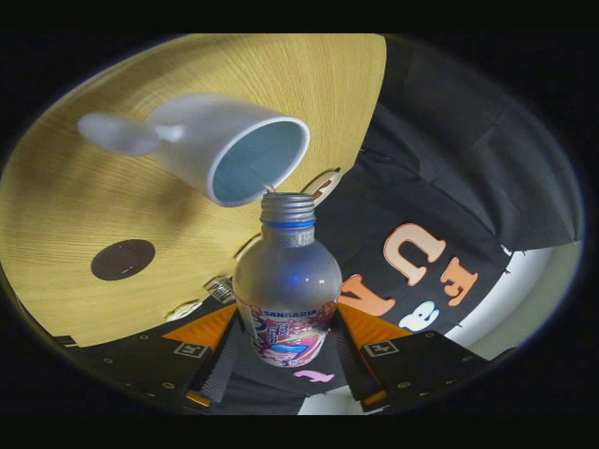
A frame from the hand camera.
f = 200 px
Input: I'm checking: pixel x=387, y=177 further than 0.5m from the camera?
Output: yes
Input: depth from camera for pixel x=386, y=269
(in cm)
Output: 84.8cm
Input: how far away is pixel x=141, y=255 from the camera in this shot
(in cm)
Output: 21.2cm
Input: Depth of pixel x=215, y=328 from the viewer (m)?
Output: 0.097m
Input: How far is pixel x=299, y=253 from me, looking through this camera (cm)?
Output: 10.6cm
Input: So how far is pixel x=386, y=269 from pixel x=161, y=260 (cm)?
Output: 87.5cm
